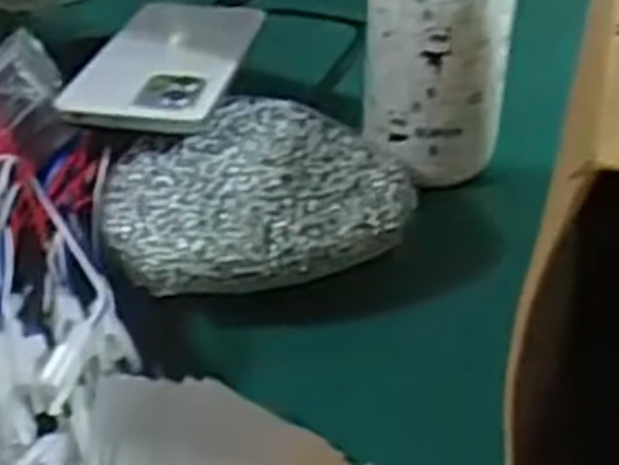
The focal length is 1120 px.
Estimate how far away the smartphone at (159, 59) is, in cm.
52.5
